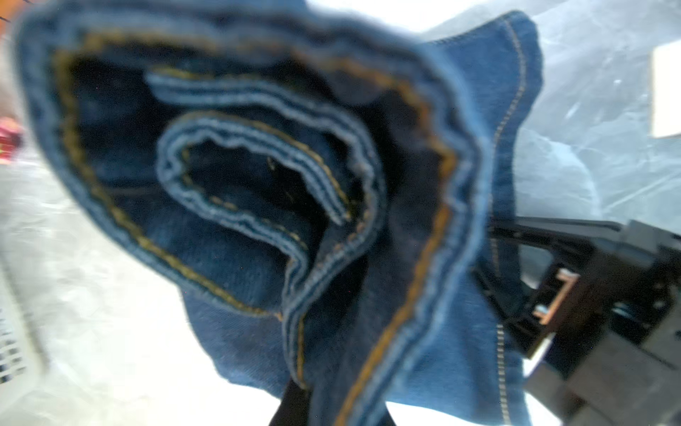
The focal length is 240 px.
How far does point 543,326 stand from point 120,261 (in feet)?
1.122

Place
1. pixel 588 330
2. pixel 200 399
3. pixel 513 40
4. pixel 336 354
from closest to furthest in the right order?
1. pixel 336 354
2. pixel 588 330
3. pixel 513 40
4. pixel 200 399

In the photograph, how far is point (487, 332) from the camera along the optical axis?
15.5 centimetres

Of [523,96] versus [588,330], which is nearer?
[588,330]

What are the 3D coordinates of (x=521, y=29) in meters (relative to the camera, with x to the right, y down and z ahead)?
(0.119, -0.105, 0.149)

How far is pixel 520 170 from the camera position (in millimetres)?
165

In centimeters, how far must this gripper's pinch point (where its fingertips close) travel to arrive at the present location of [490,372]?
13.0

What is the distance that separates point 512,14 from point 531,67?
0.107ft

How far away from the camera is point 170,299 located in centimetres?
23.2

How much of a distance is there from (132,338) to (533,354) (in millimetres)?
334

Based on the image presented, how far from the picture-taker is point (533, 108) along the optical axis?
161 millimetres

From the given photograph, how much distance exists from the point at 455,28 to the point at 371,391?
20.9 centimetres

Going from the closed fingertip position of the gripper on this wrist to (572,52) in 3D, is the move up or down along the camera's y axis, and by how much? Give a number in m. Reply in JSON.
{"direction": "up", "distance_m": 0.146}

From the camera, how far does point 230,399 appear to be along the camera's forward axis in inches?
8.77

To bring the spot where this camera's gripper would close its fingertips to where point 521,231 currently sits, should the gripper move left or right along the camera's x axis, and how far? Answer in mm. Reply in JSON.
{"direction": "right", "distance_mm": 104}

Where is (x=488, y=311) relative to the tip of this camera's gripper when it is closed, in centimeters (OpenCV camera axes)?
(10.3, 1.2, 6.1)

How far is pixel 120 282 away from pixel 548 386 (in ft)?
1.109

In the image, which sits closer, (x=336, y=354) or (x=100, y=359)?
(x=336, y=354)

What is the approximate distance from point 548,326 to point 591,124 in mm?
130

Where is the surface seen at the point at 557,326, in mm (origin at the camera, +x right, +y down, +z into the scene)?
(100, 49, 106)

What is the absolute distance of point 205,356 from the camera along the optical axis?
0.740 feet

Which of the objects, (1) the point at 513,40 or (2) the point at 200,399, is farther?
(2) the point at 200,399

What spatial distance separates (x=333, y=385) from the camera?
6.7 cm

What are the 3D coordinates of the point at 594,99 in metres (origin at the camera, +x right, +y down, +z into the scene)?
(0.171, -0.066, 0.154)

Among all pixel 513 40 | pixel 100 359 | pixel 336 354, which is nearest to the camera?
pixel 336 354

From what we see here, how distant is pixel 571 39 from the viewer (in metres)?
0.155

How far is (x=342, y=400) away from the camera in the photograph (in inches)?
2.45
